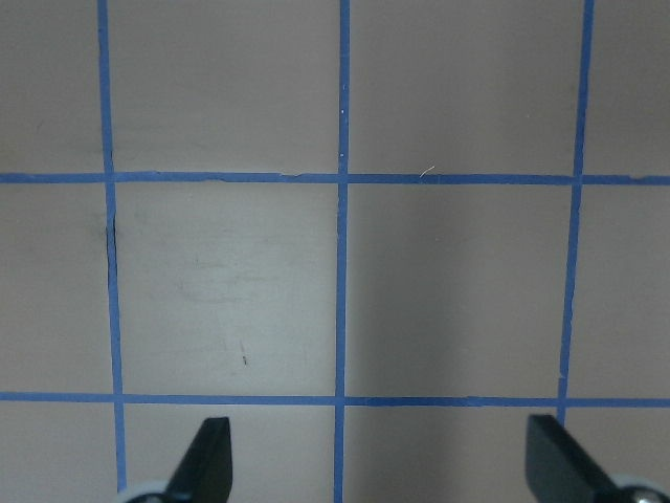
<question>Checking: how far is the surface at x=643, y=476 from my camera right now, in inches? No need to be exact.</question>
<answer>Around 21 inches.</answer>
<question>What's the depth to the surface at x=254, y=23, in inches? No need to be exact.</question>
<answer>Depth: 19 inches.</answer>
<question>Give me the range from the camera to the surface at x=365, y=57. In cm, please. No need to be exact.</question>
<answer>Maybe 48 centimetres.</answer>
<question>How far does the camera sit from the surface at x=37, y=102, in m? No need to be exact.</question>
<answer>Looks like 0.49 metres.</answer>
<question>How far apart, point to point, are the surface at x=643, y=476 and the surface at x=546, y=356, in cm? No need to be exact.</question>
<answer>Estimated: 18 centimetres.</answer>
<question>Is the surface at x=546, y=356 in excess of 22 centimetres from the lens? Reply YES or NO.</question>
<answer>YES.</answer>
